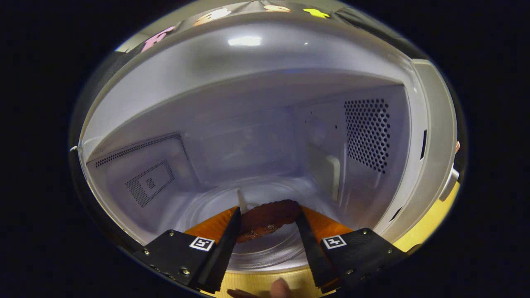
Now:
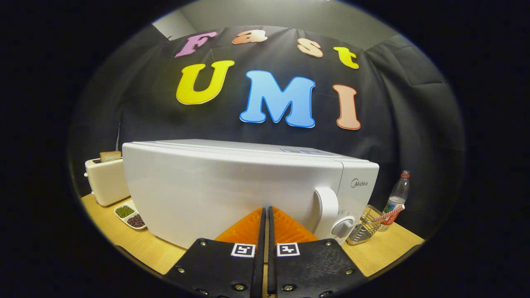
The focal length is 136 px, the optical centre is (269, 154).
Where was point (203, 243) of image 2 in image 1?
on the gripper
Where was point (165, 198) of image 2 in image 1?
out of view
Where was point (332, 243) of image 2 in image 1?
on the gripper
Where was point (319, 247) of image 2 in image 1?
on the gripper
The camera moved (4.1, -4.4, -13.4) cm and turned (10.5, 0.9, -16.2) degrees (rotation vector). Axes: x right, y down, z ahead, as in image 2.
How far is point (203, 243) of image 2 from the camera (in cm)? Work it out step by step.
Same point in image 1: it moves with the camera, so can't triangulate
Estimated depth ≈ 6.1 cm
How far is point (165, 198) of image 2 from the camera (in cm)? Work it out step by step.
Same point in image 1: out of view, so can't triangulate
Estimated depth ≈ 12.7 cm
